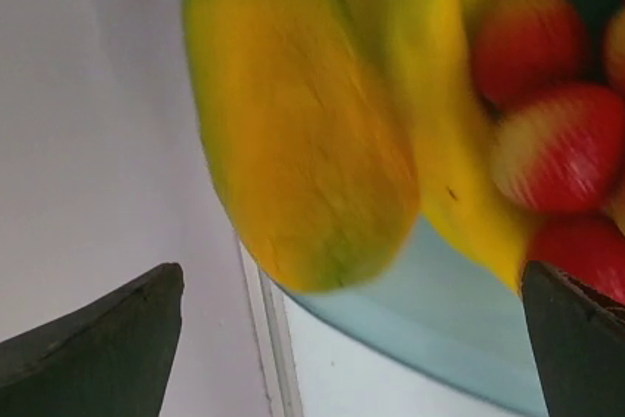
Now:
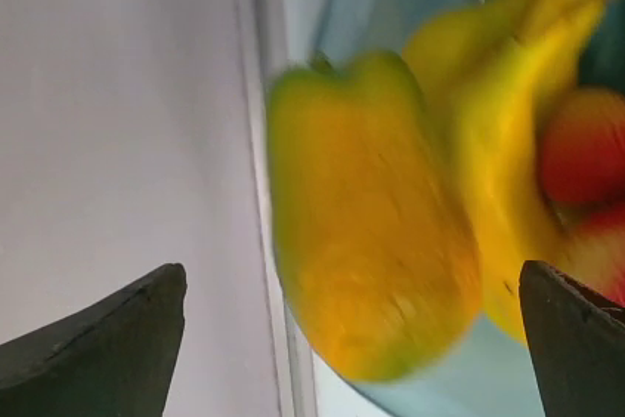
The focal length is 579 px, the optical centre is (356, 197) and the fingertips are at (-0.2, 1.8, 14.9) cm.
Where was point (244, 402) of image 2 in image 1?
[223, 362]
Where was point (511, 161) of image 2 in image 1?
[443, 59]
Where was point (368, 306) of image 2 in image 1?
[297, 203]
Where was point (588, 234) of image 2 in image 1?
[516, 116]
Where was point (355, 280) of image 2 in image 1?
[282, 176]
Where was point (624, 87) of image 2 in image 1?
out of view
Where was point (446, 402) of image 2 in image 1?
[404, 320]
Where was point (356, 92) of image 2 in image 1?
out of view
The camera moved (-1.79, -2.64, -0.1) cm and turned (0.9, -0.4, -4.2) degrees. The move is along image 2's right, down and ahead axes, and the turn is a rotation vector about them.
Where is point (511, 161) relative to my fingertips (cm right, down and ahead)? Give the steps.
In image 1: (443, 59)
Lens distortion: small
Corrected for the turn = (443, 59) rotated by (-0.9, 0.4, 4.2) degrees = (456, 75)
Shift in y = 75 - 161 = -86 px
Pixels from centre = 75 - 197 = -122 px
Depth = (focal length * move down - pixels from centre * move ahead) / shift = (579 * (-2.64) - (-122) * (-0.1)) / (-86) = (-1528.56 - 12.2) / (-86) = -1540.76 / (-86) = 17.9 cm
Right of the camera = (x - centre x) * depth / focal length = (511 - 356) * 17.9 / 579 = 4.8 cm
Down from the camera = (y - centre y) * depth / focal length = (161 - 197) * 17.9 / 579 = -1.1 cm
Offset = (right, down, depth) - fingertips = (4.8, -1.1, 17.9) - (-0.2, 1.8, 14.9) = (5.0, -2.9, 3.0) cm
Between the fingers? no
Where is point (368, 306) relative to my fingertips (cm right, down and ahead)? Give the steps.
In image 1: (297, 203)
Lens distortion: small
Corrected for the turn = (297, 203) rotated by (-0.9, 0.4, 4.2) degrees = (300, 208)
Shift in y = 208 - 306 = -98 px
Pixels from centre = 208 - 197 = 11 px
Depth = (focal length * move down - pixels from centre * move ahead) / shift = (579 * (-2.64) - 11 * (-0.1)) / (-98) = (-1528.56 - (-1.1)) / (-98) = -1527.46 / (-98) = 15.6 cm
Right of the camera = (x - centre x) * depth / focal length = (368 - 356) * 15.6 / 579 = 0.3 cm
Down from the camera = (y - centre y) * depth / focal length = (306 - 197) * 15.6 / 579 = 2.9 cm
Offset = (right, down, depth) - fingertips = (0.3, 2.9, 15.6) - (-0.2, 1.8, 14.9) = (0.5, 1.1, 0.7) cm
Between the fingers? maybe
